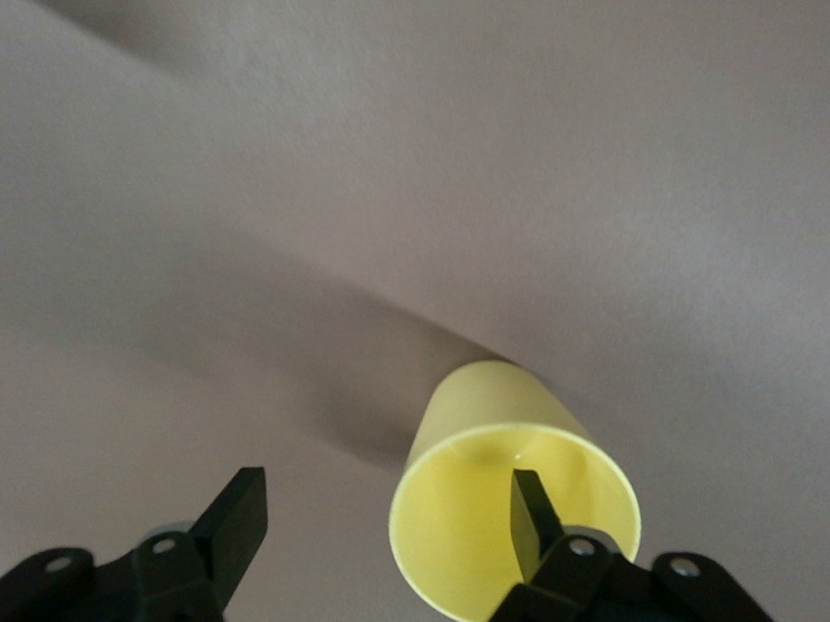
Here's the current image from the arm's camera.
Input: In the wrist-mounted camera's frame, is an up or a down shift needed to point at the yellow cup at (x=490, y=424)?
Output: up
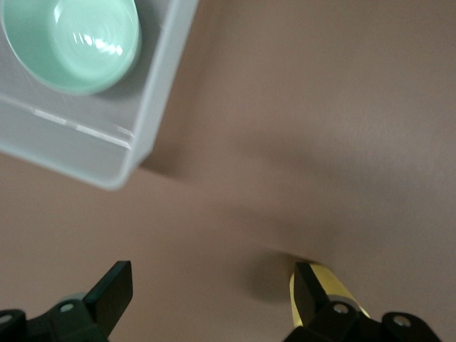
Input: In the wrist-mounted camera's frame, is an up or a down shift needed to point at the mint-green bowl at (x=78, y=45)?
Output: up
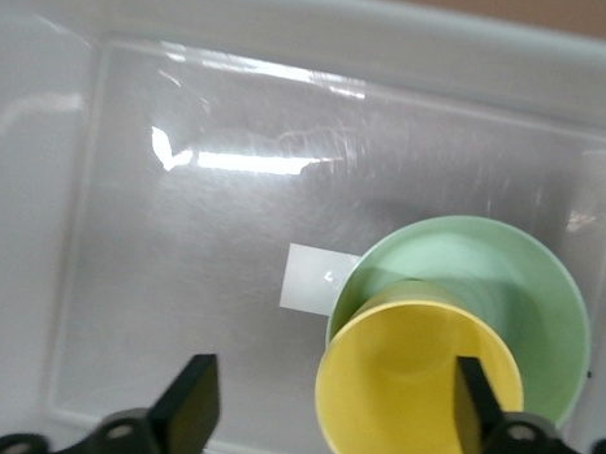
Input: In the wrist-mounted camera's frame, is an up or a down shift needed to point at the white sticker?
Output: up
